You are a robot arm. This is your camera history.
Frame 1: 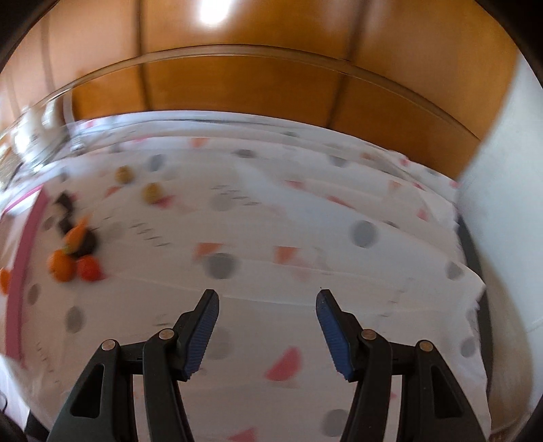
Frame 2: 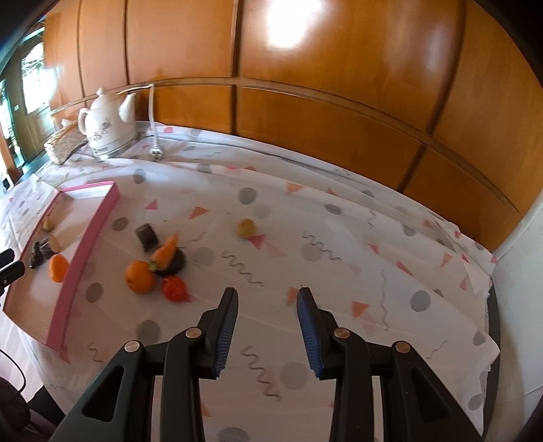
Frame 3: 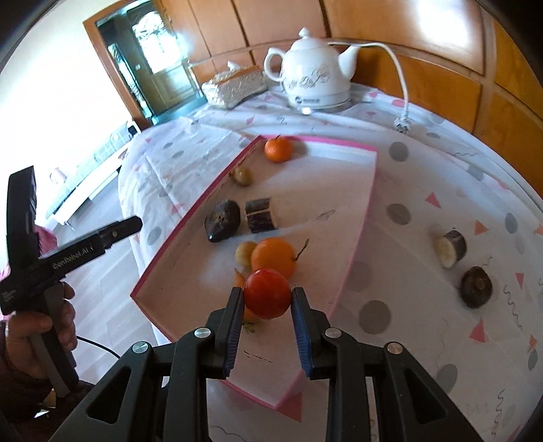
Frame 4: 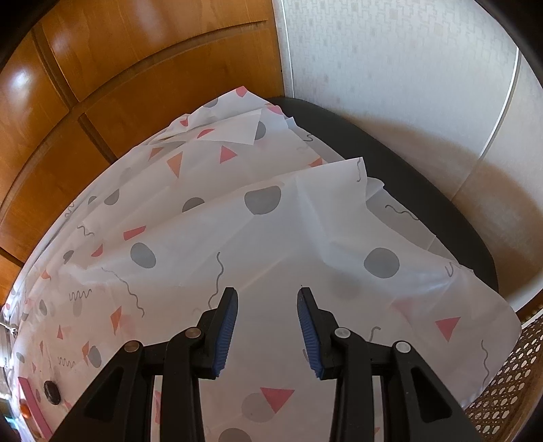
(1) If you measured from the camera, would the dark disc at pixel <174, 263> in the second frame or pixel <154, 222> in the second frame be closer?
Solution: dark disc at pixel <174, 263> in the second frame
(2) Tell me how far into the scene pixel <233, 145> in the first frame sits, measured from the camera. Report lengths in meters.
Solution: 0.279
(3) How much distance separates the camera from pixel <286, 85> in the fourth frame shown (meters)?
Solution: 0.380
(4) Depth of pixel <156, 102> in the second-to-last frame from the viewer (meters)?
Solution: 3.088
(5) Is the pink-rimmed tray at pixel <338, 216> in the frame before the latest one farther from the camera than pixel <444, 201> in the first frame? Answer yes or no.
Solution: no
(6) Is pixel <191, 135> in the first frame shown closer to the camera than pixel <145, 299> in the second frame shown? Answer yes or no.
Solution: no
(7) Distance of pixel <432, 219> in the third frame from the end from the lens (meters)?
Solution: 0.334
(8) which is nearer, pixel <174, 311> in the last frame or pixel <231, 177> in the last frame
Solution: pixel <174, 311> in the last frame
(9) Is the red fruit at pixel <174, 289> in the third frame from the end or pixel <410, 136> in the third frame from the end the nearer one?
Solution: red fruit at pixel <174, 289> in the third frame from the end
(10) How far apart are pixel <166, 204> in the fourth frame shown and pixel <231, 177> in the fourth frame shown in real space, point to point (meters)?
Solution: 0.091
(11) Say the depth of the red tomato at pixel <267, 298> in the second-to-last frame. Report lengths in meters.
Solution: 0.112
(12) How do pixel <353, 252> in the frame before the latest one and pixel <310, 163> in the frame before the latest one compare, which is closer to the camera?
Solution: pixel <353, 252> in the frame before the latest one
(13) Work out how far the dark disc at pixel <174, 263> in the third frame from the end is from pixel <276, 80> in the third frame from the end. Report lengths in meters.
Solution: 0.355
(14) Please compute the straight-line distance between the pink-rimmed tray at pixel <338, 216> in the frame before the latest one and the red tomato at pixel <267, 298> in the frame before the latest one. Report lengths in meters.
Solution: 0.140
